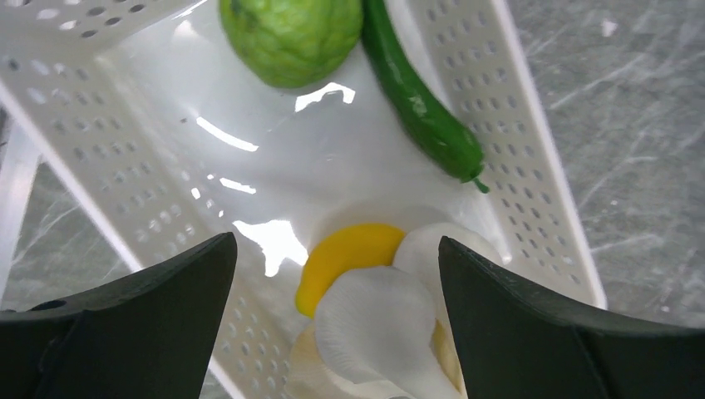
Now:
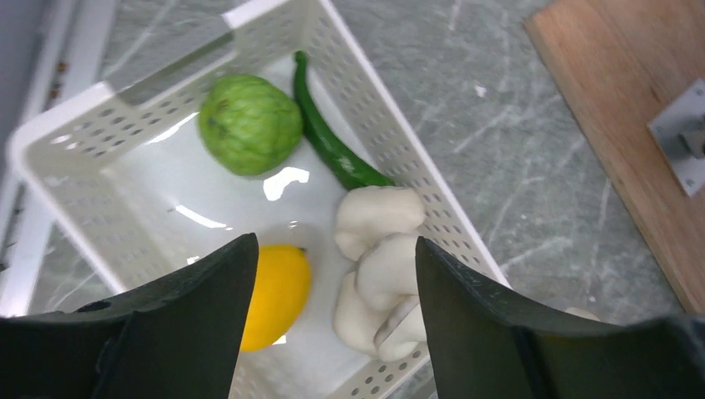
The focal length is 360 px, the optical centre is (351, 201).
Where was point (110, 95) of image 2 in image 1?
out of view
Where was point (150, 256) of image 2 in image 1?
[153, 175]
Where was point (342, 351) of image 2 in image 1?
hidden
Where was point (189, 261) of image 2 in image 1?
[200, 188]
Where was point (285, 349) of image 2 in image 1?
hidden
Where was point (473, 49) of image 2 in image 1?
out of view
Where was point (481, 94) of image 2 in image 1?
[608, 32]
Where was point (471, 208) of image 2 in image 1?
hidden
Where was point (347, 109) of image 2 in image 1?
[429, 21]
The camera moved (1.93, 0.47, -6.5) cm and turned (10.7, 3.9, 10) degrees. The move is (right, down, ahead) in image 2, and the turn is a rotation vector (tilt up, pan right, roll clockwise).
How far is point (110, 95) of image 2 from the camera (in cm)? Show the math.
Same point in image 1: out of view, so can't triangulate
Depth ≈ 20.8 cm
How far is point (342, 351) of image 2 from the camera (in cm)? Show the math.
Same point in image 1: hidden, so can't triangulate
Depth ≈ 31.9 cm
